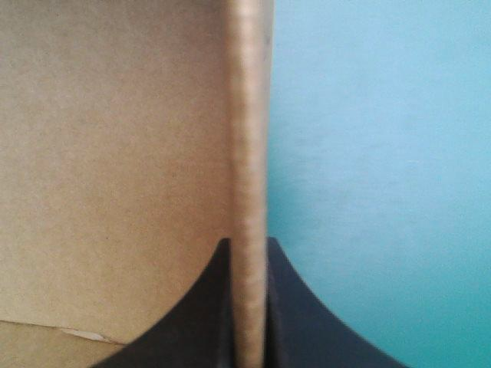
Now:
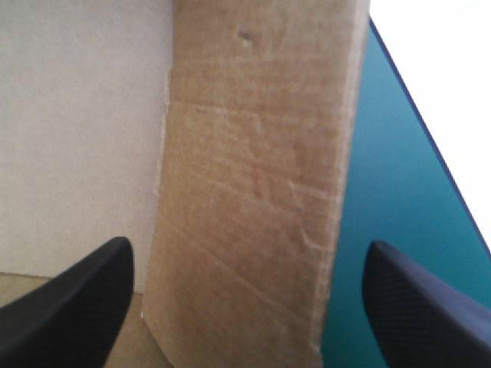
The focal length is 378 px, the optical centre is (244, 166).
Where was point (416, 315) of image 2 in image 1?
on the gripper
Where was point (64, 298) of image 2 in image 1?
on the gripper
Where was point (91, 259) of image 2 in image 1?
on the gripper
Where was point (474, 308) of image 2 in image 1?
on the gripper
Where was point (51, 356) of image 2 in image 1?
on the gripper
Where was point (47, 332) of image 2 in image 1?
on the gripper
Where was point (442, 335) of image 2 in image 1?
on the gripper
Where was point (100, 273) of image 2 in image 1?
on the gripper
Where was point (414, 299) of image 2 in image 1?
on the gripper
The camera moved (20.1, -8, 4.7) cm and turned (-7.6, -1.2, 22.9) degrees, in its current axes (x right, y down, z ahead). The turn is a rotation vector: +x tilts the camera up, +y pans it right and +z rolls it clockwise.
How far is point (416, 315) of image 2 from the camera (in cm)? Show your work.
Same point in image 1: it moves with the camera, so can't triangulate
Estimated depth ≈ 9.0 cm
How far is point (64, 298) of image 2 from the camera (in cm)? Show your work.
Same point in image 1: it moves with the camera, so can't triangulate
Estimated depth ≈ 8.2 cm
